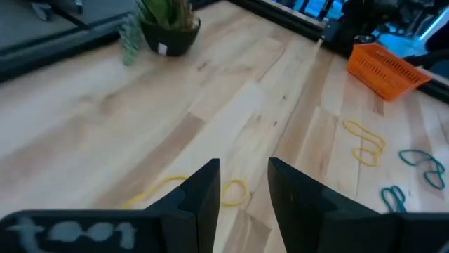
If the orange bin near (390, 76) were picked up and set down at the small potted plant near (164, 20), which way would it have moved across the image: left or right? left
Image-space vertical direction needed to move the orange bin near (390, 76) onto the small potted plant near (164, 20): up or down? up
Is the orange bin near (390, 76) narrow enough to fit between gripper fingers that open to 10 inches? Yes.
